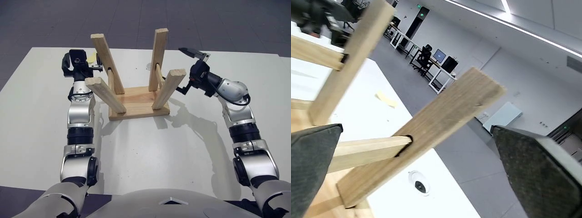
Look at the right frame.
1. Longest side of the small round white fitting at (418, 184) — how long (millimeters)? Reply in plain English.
The physical length of the small round white fitting at (418, 184) comes to roughly 59mm.
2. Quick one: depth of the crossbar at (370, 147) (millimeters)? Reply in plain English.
The crossbar at (370, 147) appears at a camera distance of 139mm.
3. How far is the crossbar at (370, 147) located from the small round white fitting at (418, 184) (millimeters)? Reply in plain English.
The straight-line distance between the crossbar at (370, 147) and the small round white fitting at (418, 184) is 216mm.
